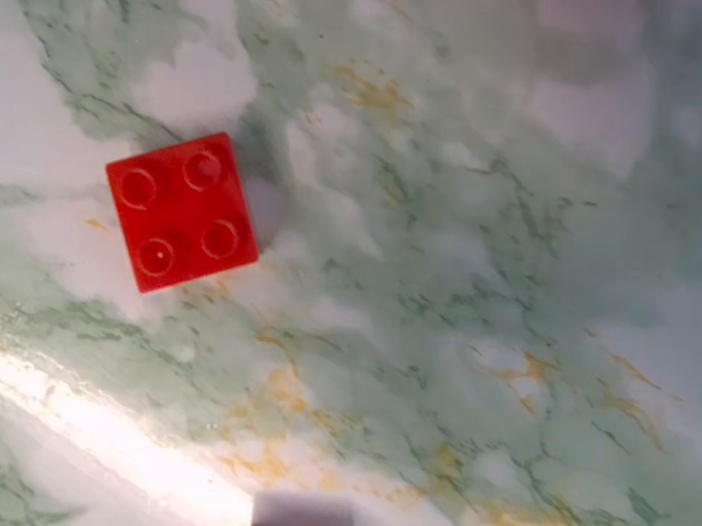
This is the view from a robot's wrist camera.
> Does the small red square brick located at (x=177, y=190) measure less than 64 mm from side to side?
yes
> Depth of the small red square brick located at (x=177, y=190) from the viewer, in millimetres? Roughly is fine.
145
